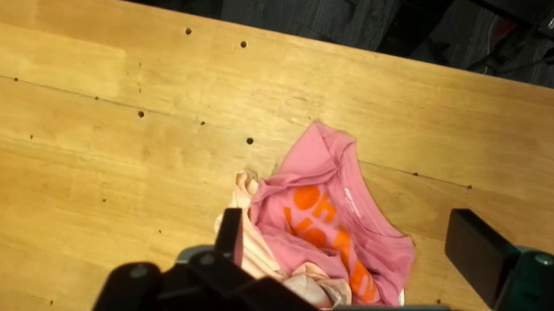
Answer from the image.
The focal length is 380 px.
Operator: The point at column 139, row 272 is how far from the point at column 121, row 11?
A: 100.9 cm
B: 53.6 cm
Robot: B
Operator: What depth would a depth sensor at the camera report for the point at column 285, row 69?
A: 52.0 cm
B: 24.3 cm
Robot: A
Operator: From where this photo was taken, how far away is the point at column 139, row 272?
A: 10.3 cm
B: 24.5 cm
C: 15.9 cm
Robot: A
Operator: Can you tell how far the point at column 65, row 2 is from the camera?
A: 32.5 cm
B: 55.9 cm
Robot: B
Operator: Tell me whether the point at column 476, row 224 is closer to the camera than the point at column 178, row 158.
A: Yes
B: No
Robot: A
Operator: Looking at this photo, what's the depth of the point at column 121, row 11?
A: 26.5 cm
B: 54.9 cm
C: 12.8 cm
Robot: B
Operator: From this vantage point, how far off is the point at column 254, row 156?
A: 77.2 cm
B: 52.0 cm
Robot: B
